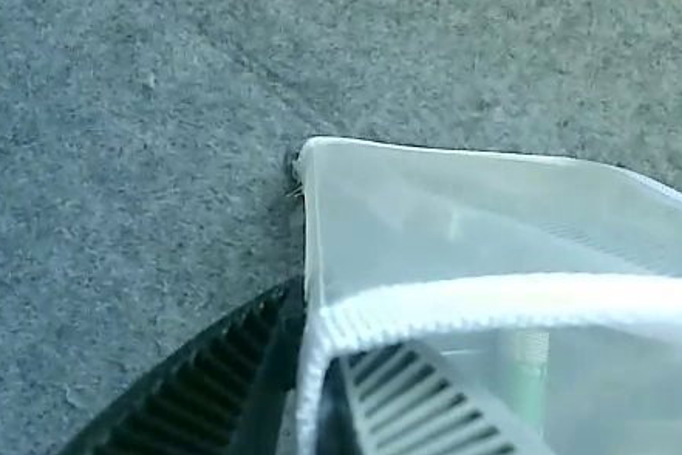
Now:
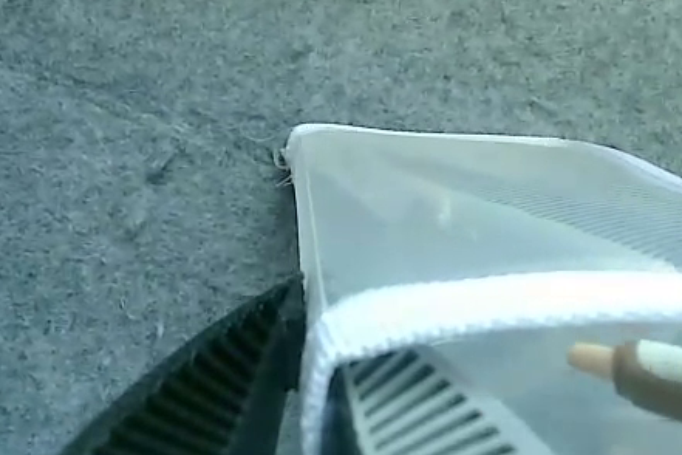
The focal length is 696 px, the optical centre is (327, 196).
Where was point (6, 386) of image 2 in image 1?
[131, 344]
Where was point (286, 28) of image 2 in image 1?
[479, 77]
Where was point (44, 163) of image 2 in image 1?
[220, 143]
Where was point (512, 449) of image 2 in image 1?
on the gripper
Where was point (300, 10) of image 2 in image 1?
[496, 62]
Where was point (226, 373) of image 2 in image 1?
on the gripper
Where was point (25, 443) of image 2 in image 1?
hidden
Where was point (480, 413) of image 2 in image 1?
on the gripper
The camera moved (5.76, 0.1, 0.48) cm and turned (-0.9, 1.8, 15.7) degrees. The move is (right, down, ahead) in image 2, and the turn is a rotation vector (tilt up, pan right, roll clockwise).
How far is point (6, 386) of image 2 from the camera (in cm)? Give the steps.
In image 1: (131, 344)
Lens distortion: small
Without the rotation = (131, 344) rotated by (0.9, -1.8, -15.7) degrees = (155, 385)
Disparity in x = 155 - 6 = 149 px
Pixels from centre = 155 - 327 = -172 px
Depth = (focal length * move right - pixels from centre * move ahead) / disparity = (696 * 5.76 - (-172) * 0.48) / 149 = (4008.96 - (-82.56)) / 149 = 4091.52 / 149 = 27.5 cm
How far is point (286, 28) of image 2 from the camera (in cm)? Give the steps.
In image 1: (479, 77)
Lens distortion: small
Without the rotation = (479, 77) rotated by (0.9, -1.8, -15.7) degrees = (418, 33)
Disparity in x = 418 - 286 = 132 px
Pixels from centre = 418 - 327 = 91 px
Depth = (focal length * move right - pixels from centre * move ahead) / disparity = (696 * 5.76 - 91 * 0.48) / 132 = (4008.96 - 43.68) / 132 = 3965.28 / 132 = 30.0 cm
